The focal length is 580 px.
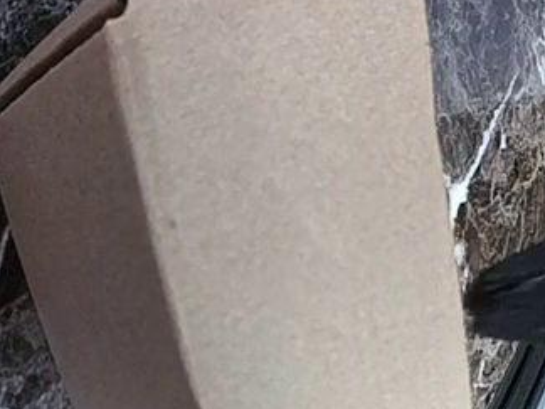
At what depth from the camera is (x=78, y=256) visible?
0.089 meters

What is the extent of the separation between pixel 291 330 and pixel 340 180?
0.022 metres

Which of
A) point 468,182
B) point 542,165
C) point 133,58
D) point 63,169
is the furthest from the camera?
point 542,165

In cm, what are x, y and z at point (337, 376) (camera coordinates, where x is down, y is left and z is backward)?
(2.5, -0.9, -8.0)

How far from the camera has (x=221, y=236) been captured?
6.9 cm

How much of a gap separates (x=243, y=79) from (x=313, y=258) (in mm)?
25

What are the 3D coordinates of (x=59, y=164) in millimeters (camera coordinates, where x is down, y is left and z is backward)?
(-7, 33, -85)

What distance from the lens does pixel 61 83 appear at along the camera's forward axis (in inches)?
3.02

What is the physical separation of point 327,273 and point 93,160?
0.115 feet

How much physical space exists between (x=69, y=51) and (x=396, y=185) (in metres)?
0.053

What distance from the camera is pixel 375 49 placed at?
8.4cm

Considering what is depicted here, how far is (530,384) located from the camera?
0.323 metres

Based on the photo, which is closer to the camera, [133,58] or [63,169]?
[133,58]

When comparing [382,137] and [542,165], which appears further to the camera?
[542,165]

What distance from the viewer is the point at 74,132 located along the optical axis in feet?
0.251

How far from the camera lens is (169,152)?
0.066 metres

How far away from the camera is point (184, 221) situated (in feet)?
0.219

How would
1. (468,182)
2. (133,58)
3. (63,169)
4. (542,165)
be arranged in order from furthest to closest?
(542,165) > (468,182) > (63,169) > (133,58)

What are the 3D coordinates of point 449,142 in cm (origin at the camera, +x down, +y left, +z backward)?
(-3.0, -8.3, -26.2)

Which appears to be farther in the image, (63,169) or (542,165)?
(542,165)

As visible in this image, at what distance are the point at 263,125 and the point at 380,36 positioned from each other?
0.026 m

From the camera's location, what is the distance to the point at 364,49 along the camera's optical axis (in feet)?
0.270

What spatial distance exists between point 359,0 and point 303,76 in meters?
0.017
